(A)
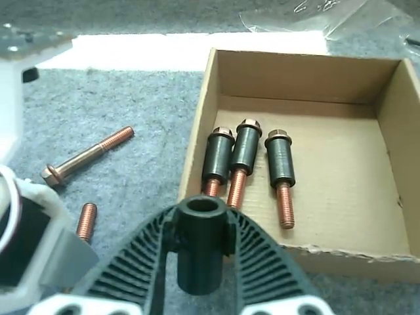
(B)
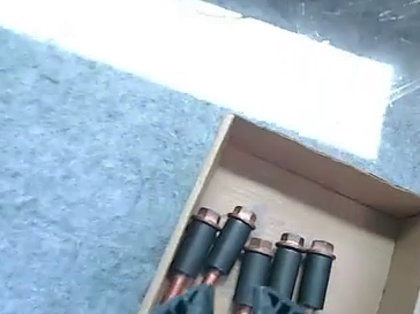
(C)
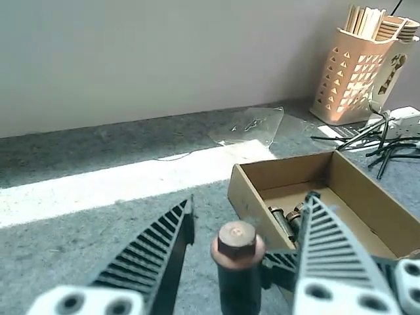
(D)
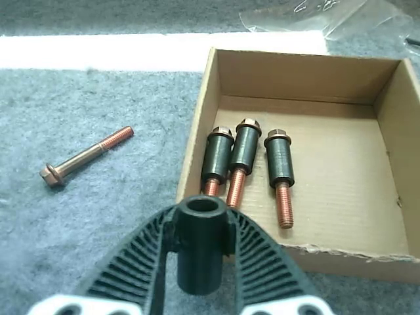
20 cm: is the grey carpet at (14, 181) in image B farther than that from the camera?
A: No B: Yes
B
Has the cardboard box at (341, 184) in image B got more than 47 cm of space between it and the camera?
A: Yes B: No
B
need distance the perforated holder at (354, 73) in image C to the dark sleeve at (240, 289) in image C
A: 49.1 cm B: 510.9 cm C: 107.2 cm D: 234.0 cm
A
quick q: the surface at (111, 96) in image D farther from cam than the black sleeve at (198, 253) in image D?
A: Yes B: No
A
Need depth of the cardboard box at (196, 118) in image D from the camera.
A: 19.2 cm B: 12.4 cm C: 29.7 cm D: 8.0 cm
A
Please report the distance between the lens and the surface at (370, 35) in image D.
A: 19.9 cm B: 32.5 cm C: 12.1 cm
B
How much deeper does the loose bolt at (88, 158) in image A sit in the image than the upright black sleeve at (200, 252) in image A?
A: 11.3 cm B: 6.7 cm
A
